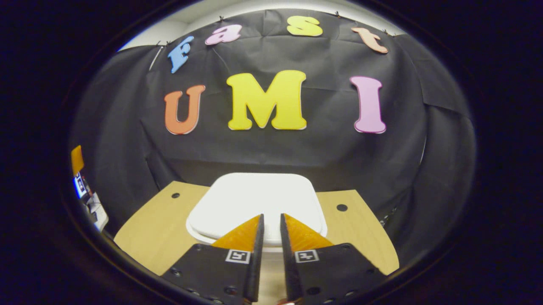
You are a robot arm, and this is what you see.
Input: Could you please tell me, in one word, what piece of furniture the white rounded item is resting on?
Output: Table
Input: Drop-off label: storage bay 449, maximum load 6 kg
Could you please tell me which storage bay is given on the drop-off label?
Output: Storage bay 449
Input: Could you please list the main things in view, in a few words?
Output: Colourful letters, black cloth, white rounded item, table, gripper
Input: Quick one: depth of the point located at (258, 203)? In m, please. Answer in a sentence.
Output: The camera is separated from the point located at (258, 203) by 0.199 m.
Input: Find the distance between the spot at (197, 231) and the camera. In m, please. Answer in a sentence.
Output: The photo places the spot at (197, 231) at a depth of 0.137 m.
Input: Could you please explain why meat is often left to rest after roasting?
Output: Resting helps the meat keep more of its juices when it is sliced.
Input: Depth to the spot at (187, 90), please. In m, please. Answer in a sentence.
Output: The estimated depth of the spot at (187, 90) from the camera is 0.510 m.
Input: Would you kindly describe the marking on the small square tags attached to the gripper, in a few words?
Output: Black-and-white square marker patterns
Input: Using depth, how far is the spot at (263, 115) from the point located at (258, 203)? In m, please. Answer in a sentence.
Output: The distance separating the spot at (263, 115) and the point located at (258, 203) is roughly 0.432 m.
